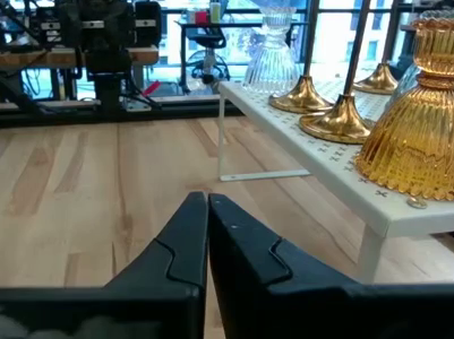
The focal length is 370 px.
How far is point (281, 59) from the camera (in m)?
0.411
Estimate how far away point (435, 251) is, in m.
0.372
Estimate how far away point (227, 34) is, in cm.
326.3
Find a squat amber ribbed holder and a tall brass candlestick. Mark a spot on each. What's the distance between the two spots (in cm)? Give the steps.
Squat amber ribbed holder: at (421, 153), depth ≈ 19.6 cm
Tall brass candlestick: at (341, 127), depth ≈ 27.5 cm
Difference in the image plane ≈ 2.1 cm
Depth difference = 27.5 - 19.6 = 7.9 cm
Total distance = sqrt(difference in the image plane^2 + depth difference^2) = sqrt(2.1^2 + 7.9^2) = 8.2 cm
